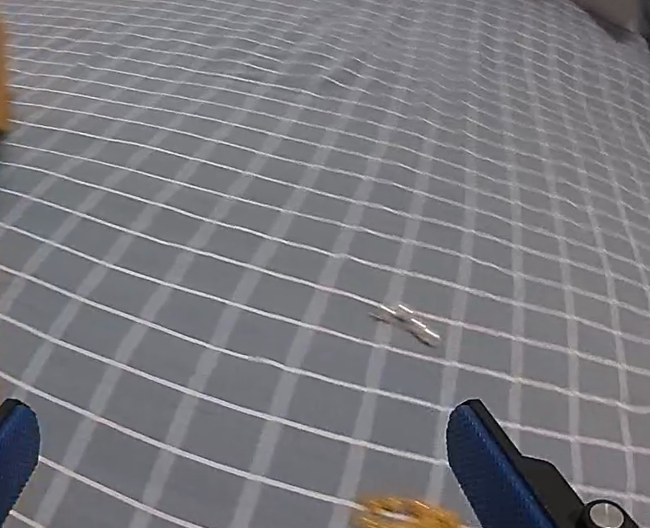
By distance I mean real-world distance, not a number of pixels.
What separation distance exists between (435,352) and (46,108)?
0.470m

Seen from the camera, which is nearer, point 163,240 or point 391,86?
point 163,240

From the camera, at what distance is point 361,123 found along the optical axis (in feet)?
1.792

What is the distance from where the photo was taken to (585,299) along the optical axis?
40.2 cm

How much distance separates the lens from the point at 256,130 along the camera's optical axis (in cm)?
50.1

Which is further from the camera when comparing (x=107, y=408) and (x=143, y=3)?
(x=143, y=3)

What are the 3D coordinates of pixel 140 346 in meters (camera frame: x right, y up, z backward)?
(-0.114, -0.052, -0.299)

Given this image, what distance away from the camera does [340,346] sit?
32.8cm

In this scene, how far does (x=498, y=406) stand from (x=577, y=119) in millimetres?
535

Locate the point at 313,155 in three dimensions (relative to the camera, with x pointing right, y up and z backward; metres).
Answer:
(-0.010, 0.105, -0.485)

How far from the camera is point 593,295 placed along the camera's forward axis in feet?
1.339

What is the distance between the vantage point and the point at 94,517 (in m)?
0.224

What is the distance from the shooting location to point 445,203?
0.465m

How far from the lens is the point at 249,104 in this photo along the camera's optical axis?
538 mm

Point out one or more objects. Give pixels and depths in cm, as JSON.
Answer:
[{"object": "grey checked bed cover", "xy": [316, 157], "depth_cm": 48.3}]

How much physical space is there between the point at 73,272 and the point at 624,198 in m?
0.600

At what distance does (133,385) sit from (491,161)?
0.441 meters

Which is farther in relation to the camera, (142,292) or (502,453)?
(142,292)
